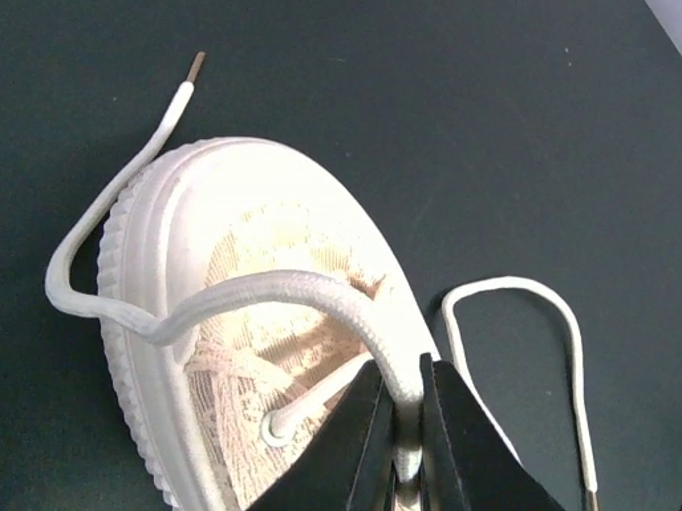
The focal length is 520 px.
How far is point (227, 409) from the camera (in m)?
0.13
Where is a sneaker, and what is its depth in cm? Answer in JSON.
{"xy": [252, 286], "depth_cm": 9.7}
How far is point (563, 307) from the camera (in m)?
0.28
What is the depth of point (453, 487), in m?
0.05
